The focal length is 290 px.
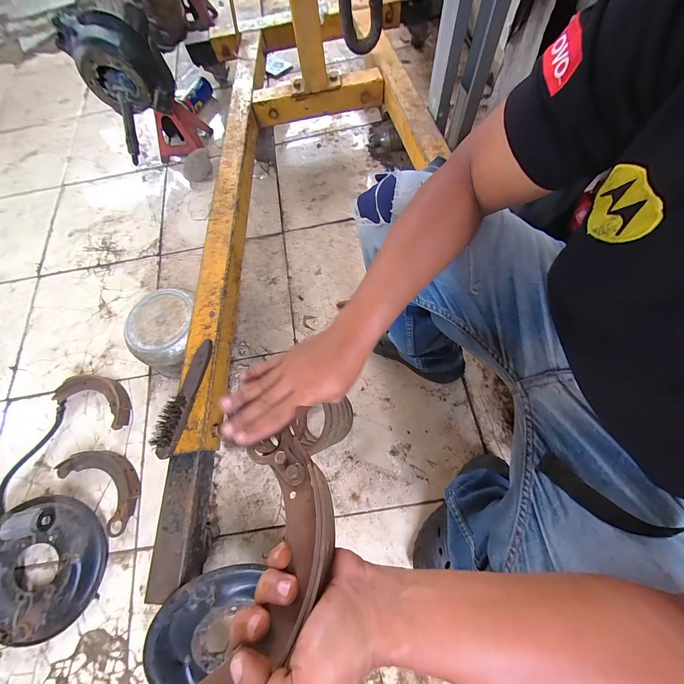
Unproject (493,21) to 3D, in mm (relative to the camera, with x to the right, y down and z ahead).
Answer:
(319, -675, 612)

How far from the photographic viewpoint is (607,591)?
0.198 metres

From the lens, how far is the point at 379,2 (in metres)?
0.222

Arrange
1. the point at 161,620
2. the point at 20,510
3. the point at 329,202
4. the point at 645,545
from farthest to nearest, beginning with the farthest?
the point at 329,202 > the point at 20,510 > the point at 161,620 > the point at 645,545

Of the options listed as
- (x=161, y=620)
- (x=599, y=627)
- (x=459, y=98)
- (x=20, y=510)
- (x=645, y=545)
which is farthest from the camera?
(x=459, y=98)

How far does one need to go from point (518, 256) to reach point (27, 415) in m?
1.158

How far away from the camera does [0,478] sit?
28.26 inches

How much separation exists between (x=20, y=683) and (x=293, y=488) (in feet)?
2.817

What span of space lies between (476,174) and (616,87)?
11.1 cm

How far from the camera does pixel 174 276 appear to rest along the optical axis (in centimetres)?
89.0

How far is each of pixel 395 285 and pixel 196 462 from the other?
19.28 inches

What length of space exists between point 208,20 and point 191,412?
1.623 m

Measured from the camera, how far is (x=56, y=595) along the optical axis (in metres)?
0.598

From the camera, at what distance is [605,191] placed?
21.8 cm

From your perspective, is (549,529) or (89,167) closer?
(549,529)

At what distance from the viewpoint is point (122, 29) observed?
642mm

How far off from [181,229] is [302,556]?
1.017 m

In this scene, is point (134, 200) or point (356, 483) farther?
point (134, 200)

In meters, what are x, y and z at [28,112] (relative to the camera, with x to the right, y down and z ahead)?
(-1.254, -0.918, 1.164)

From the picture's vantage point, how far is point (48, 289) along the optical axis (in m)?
0.884

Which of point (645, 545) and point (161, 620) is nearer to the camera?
point (645, 545)

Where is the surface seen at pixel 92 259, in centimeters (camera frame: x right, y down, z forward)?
(-78.8, -26.2, 91.8)

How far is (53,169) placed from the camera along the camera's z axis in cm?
104.9
